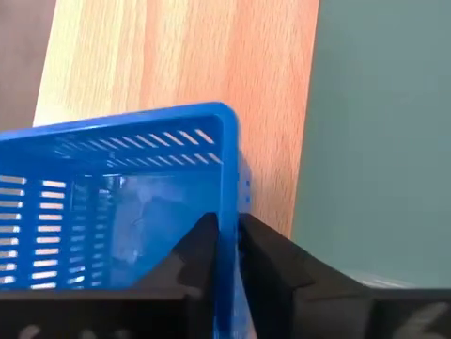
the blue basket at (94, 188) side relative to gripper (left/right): left
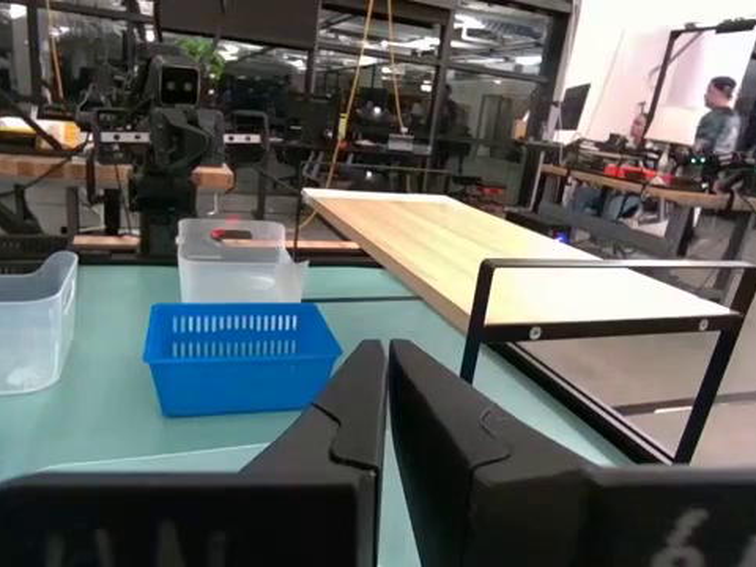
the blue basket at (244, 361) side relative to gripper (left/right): left
